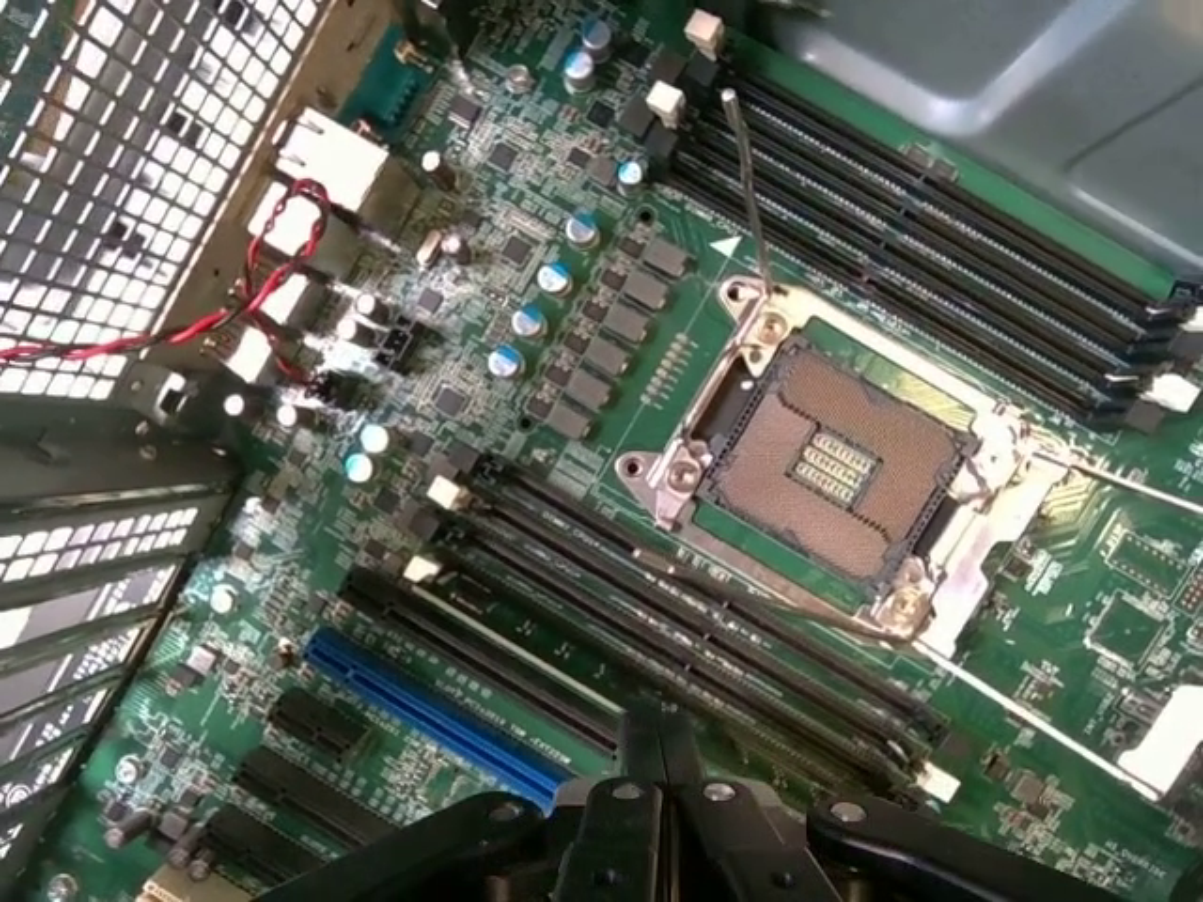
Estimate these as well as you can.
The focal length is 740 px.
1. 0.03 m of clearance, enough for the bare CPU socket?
no
